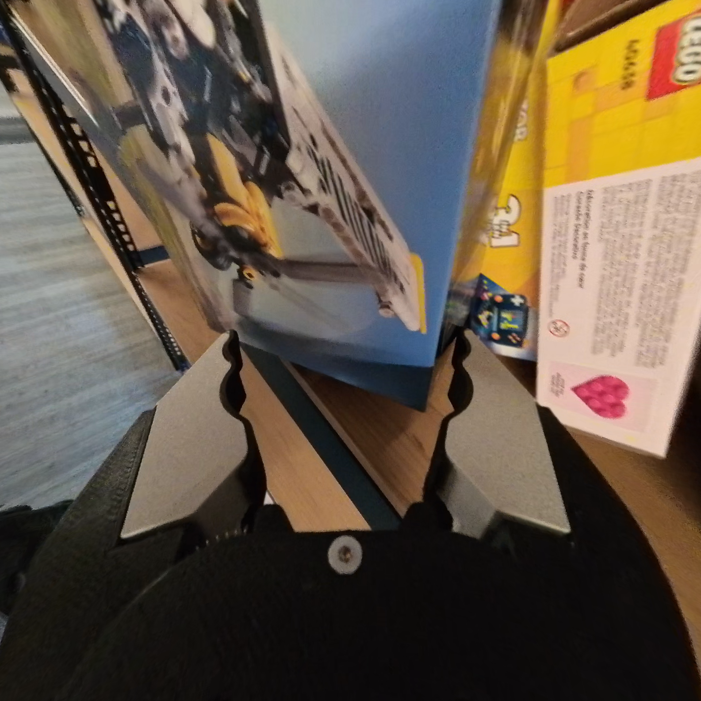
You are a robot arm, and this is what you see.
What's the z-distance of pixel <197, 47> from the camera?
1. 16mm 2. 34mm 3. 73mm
3. 73mm
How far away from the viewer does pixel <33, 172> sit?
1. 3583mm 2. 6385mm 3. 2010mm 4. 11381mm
3. 2010mm
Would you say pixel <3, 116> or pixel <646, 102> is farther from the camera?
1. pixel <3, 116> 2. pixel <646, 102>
1. pixel <3, 116>
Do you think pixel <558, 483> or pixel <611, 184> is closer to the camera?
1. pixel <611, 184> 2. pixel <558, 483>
2. pixel <558, 483>
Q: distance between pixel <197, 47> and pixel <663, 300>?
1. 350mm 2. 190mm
2. 190mm
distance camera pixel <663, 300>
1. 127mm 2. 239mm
1. 127mm
